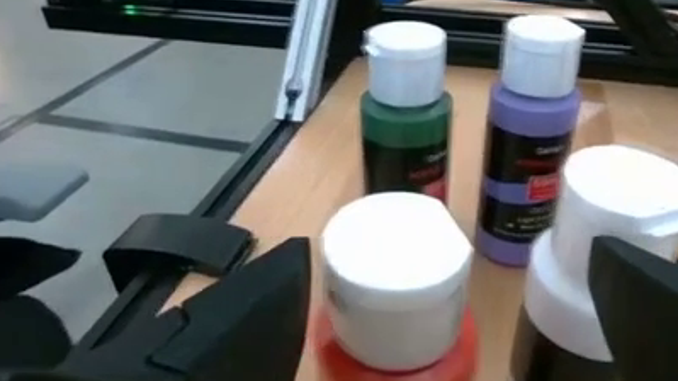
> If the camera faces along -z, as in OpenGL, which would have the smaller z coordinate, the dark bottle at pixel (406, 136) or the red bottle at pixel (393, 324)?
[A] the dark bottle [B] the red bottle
[A]
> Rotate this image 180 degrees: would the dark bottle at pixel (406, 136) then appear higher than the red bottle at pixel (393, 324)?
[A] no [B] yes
[A]
